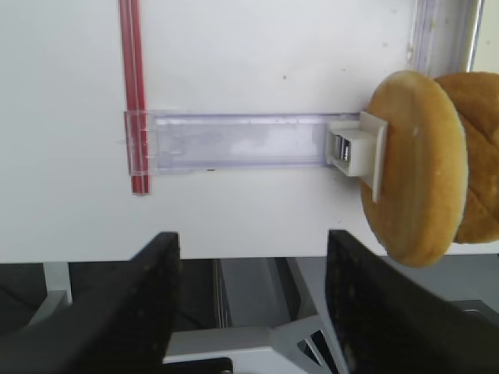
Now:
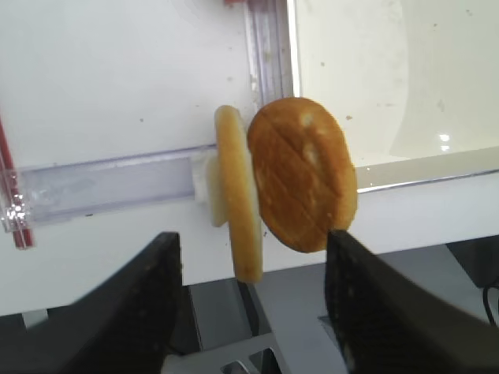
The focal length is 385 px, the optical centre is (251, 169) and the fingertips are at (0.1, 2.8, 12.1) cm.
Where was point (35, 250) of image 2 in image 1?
[148, 199]
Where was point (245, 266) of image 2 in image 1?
[432, 248]
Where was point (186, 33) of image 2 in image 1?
out of view
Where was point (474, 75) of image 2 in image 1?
out of view
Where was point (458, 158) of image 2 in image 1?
out of view
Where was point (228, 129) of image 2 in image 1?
[436, 96]
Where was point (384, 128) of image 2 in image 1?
out of view
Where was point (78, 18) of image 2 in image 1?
out of view
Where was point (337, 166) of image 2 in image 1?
out of view
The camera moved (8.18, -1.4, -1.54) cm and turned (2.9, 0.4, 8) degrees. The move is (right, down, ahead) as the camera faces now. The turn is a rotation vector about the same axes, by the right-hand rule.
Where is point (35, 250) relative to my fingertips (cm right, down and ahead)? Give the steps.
Match in image 1: (148, 199)
Lens distortion: small
Without the rotation = (148, 199) rotated by (-2.9, -0.4, -8) degrees = (151, 233)
Disparity in x = 151 − 35 = 116 px
Pixels from centre = 151 − 251 = -100 px
Depth = (focal length × move right − pixels from centre × move ahead) / disparity = (385 × 8.18 − (-100) × (-1.54)) / 116 = (3149.3 − 154) / 116 = 2995.3 / 116 = 25.8 cm
Right of the camera = (x − centre x) × depth / focal length = (35 − 251) × 25.8 / 385 = -14.5 cm
Down from the camera = (y − centre y) × depth / focal length = (250 − 169) × 25.8 / 385 = 5.4 cm
Offset = (right, down, depth) − fingertips = (-14.5, 5.4, 25.8) − (0.1, 2.8, 12.1) = (-14.6, 2.6, 13.7) cm
Would the fingertips close on that exact spot? no
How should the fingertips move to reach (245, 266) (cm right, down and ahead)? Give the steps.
Match in image 1: (432, 248)
Lens distortion: small
Without the rotation = (432, 248) rotated by (-2.9, -0.4, -8) degrees = (441, 242)
Disparity in x = 441 − 245 = 196 px
Pixels from centre = 441 − 251 = 190 px
Depth = (focal length × move right − pixels from centre × move ahead) / disparity = (385 × 8.18 − 190 × (-1.54)) / 196 = (3149.3 − (-292.6)) / 196 = 3441.9 / 196 = 17.6 cm
Right of the camera = (x − centre x) × depth / focal length = (245 − 251) × 17.6 / 385 = -0.3 cm
Down from the camera = (y − centre y) × depth / focal length = (266 − 169) × 17.6 / 385 = 4.4 cm
Offset = (right, down, depth) − fingertips = (-0.3, 4.4, 17.6) − (0.1, 2.8, 12.1) = (-0.4, 1.6, 5.5) cm
Would the fingertips close on that exact spot? no
